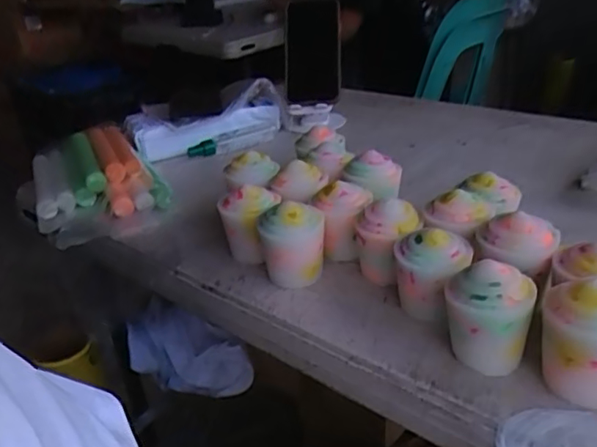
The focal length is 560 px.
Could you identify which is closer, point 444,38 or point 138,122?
point 138,122

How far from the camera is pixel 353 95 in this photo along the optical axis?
3.344ft

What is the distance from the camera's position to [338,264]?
0.514 meters

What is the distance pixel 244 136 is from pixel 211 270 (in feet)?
1.126

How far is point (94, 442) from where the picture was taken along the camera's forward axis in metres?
0.295

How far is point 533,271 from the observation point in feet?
1.328

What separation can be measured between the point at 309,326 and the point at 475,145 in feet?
1.415

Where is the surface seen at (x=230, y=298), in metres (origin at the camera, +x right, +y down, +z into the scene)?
(-0.060, 0.067, 0.492)

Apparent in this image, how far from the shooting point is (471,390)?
1.202 feet

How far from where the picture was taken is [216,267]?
1.734 feet

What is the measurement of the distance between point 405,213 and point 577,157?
0.397 m

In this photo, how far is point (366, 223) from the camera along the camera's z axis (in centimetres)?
46.0

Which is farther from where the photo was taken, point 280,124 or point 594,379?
point 280,124

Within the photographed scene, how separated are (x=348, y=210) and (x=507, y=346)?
7.25 inches

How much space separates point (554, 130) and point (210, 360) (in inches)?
24.07

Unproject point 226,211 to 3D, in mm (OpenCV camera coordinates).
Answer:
(-66, -11, 513)

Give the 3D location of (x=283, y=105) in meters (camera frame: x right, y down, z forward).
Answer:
(-0.022, -0.176, 0.826)

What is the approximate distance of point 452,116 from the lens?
85.4cm

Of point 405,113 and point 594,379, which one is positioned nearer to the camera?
point 594,379

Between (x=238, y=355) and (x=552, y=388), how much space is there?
1.989ft

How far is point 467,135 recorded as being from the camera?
76.9 centimetres

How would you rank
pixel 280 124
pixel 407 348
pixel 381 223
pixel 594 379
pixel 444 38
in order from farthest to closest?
pixel 444 38 > pixel 280 124 > pixel 381 223 > pixel 407 348 > pixel 594 379

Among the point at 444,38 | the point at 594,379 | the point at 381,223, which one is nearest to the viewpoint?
the point at 594,379
